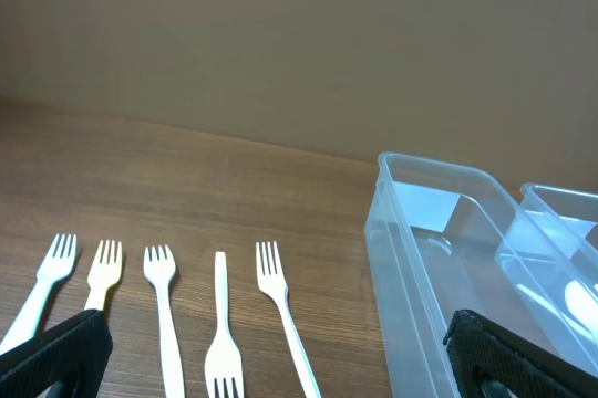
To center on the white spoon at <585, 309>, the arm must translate right.
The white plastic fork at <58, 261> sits 30.0 centimetres from the gripper's fingertips.
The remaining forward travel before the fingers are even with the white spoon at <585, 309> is 14.5 centimetres.
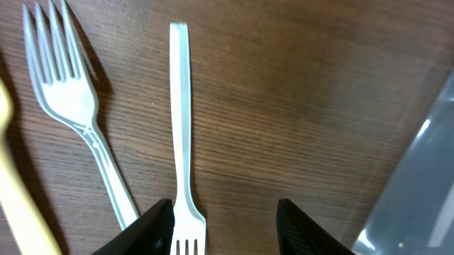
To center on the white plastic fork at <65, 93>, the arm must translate left.
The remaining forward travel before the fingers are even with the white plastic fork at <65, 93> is 4.4 centimetres.
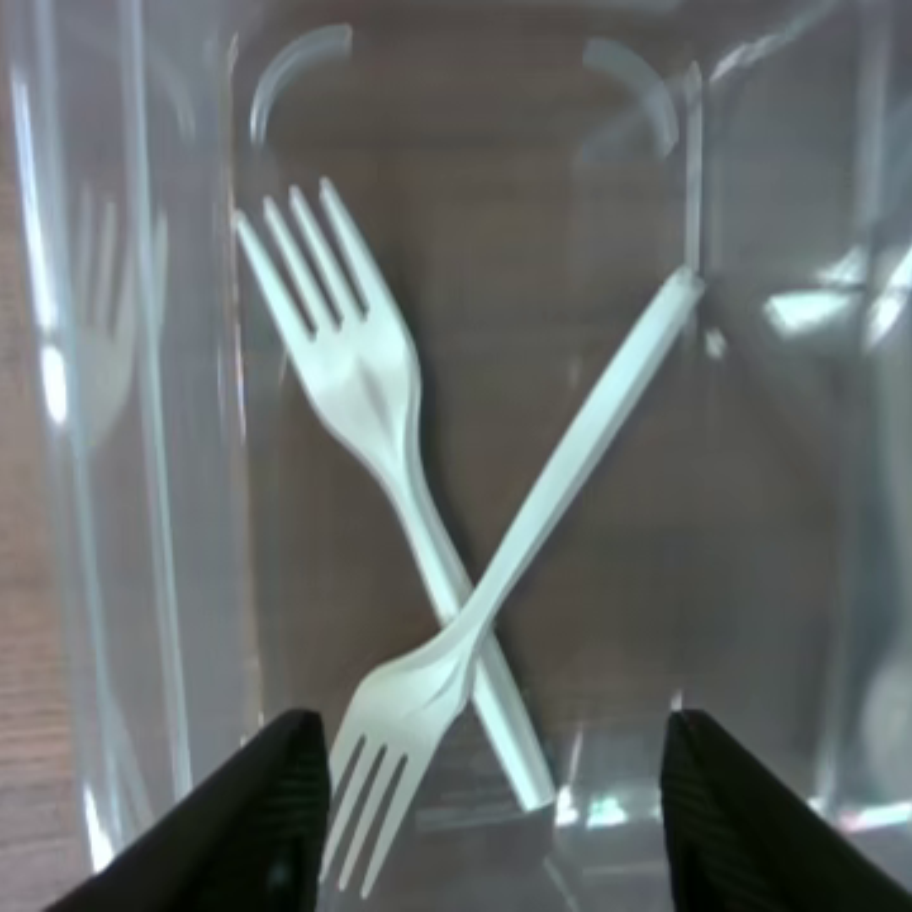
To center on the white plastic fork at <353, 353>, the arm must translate left.
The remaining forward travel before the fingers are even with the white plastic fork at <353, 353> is 11.7 centimetres.
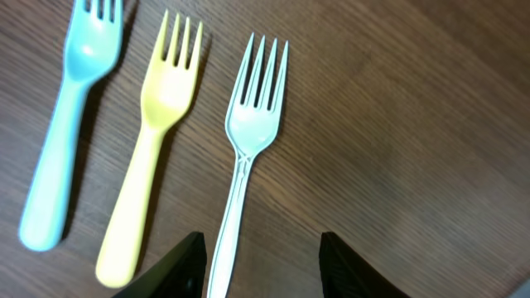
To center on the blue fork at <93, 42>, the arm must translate left.
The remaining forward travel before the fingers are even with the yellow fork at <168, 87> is 7.2 centimetres.
